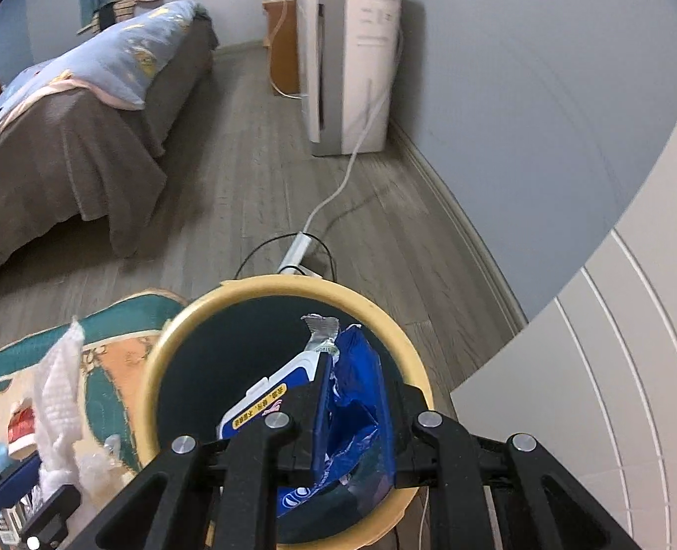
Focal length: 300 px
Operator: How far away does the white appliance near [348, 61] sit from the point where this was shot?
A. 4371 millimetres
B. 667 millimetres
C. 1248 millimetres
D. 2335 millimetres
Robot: B. 667 millimetres
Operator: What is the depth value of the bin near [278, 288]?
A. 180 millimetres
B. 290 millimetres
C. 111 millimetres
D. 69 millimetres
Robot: B. 290 millimetres
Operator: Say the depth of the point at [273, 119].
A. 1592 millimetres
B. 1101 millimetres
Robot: B. 1101 millimetres
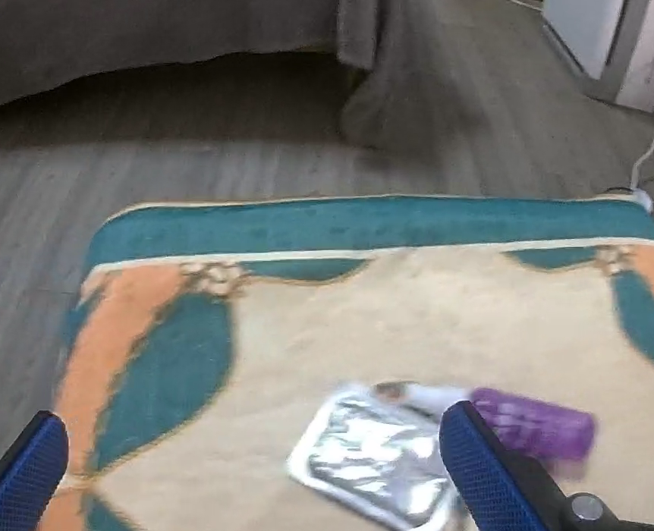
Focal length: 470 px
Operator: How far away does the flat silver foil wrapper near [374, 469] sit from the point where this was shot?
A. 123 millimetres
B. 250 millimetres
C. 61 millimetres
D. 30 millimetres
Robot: B. 250 millimetres
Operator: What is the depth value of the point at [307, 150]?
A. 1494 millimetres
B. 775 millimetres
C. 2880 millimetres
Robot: B. 775 millimetres
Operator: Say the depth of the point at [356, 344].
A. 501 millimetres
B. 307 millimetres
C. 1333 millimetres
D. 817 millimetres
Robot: B. 307 millimetres
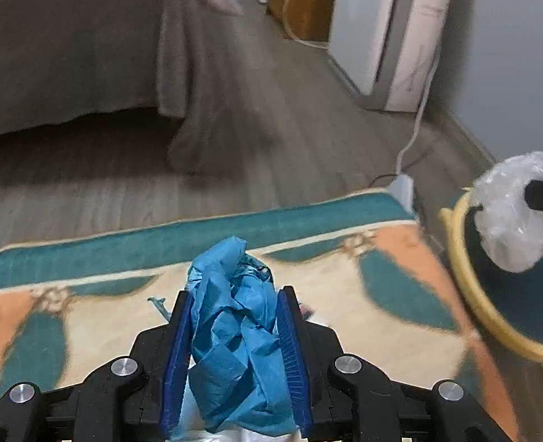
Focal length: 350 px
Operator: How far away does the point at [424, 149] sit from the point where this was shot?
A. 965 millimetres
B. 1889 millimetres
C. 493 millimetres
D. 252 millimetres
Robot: A. 965 millimetres
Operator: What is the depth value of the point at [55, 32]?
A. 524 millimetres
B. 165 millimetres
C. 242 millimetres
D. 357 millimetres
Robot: A. 524 millimetres
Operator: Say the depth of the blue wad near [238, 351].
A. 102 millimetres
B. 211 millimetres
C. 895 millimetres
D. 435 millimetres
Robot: A. 102 millimetres
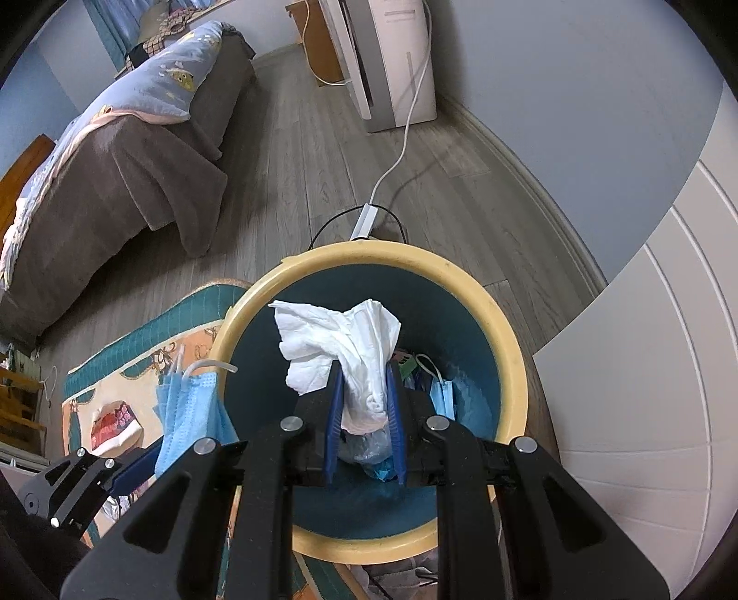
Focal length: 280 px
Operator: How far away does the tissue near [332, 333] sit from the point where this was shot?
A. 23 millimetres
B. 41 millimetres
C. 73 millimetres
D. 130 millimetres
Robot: D. 130 millimetres
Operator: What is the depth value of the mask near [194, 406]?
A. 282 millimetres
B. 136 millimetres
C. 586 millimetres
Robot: B. 136 millimetres
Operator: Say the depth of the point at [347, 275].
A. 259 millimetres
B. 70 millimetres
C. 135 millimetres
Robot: A. 259 millimetres
